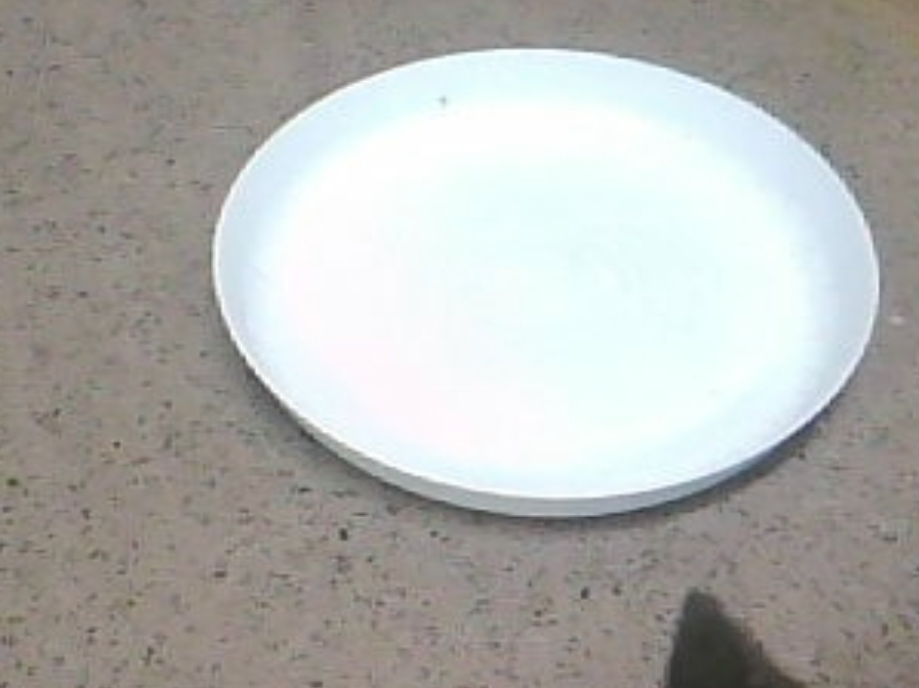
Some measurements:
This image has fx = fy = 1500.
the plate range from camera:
0.433 meters
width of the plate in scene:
0.181 meters
